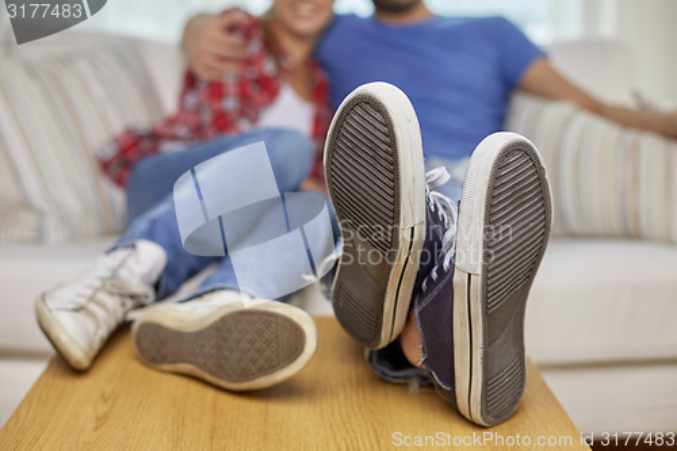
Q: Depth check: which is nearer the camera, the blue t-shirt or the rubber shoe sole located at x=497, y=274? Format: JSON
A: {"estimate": "rubber shoe sole"}
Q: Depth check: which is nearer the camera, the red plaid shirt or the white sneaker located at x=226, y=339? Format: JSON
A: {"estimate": "white sneaker"}
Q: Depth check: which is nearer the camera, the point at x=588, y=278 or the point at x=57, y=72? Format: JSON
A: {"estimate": "point at x=588, y=278"}
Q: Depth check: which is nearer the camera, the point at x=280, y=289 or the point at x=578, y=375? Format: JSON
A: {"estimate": "point at x=280, y=289"}
